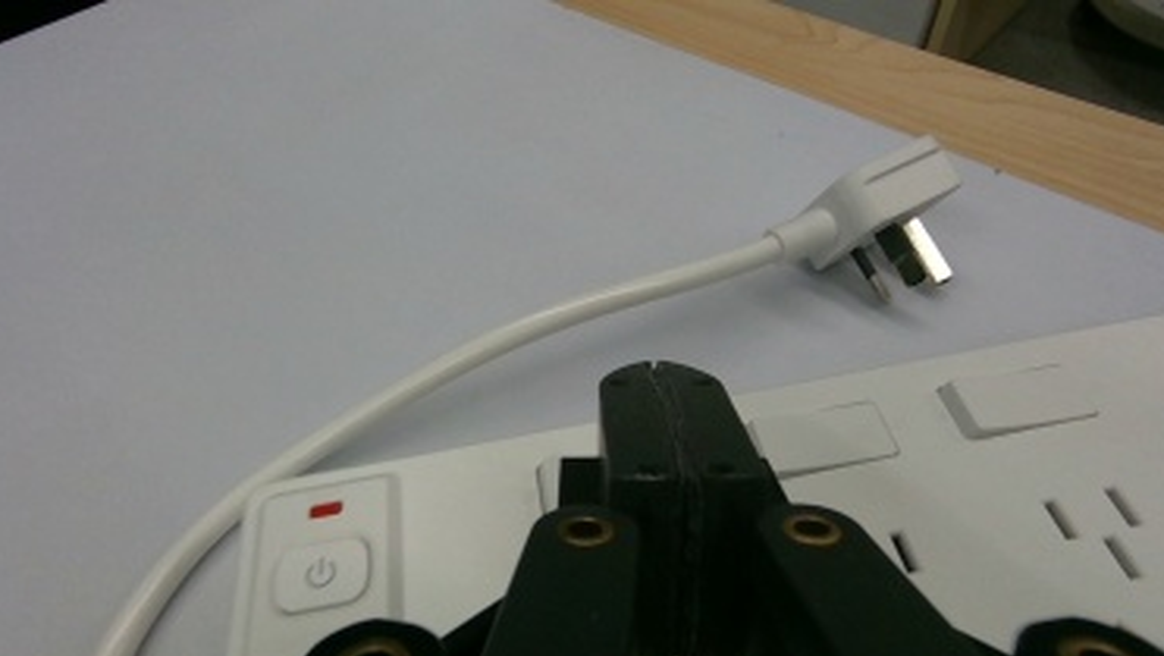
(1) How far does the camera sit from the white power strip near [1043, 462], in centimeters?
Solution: 13.6 cm
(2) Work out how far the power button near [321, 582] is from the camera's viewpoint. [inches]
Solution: 5.0 in
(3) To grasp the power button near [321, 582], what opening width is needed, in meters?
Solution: 0.012 m
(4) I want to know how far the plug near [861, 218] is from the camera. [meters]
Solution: 0.177 m
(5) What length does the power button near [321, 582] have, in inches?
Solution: 0.7 in
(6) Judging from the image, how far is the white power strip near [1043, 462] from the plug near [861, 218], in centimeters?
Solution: 7.4 cm
